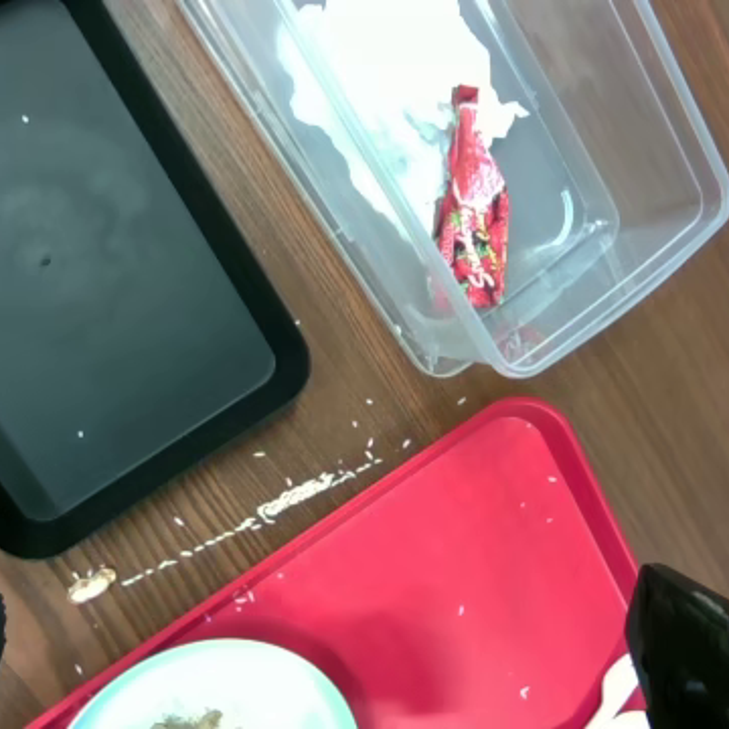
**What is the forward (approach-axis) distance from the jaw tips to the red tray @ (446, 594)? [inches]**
9.9 in

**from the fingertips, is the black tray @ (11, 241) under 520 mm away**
yes

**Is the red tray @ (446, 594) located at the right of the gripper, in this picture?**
yes

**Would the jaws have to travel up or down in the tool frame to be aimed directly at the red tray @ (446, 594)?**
down

